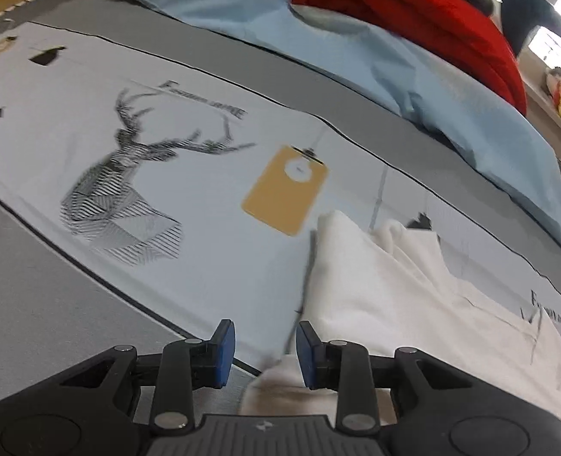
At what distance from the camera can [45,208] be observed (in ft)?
0.760

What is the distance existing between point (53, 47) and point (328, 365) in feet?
1.983

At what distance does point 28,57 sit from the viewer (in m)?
0.347

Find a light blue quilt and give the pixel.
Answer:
(361,57)

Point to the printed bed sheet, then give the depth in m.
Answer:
(125, 169), 0.281 m

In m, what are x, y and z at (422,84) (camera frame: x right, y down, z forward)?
(0.253, -0.258, 0.491)

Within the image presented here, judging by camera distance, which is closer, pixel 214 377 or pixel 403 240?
pixel 214 377

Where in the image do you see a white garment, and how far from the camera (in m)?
(382, 298), 0.247 m

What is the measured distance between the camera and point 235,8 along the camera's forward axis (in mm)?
511

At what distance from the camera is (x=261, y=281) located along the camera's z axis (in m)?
0.259

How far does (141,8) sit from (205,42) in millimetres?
231

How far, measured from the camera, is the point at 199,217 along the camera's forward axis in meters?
0.277

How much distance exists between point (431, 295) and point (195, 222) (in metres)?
0.239

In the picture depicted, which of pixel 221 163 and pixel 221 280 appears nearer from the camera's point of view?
pixel 221 280

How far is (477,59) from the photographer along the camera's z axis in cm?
46.1

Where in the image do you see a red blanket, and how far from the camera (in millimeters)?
(404,10), 460 millimeters

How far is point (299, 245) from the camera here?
29.1cm

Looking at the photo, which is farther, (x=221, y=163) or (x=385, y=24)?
(x=385, y=24)

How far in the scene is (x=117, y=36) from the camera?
431 mm

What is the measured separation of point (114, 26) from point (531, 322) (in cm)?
84.5

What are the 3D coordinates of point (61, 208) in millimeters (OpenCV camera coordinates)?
(-194, -21, 237)
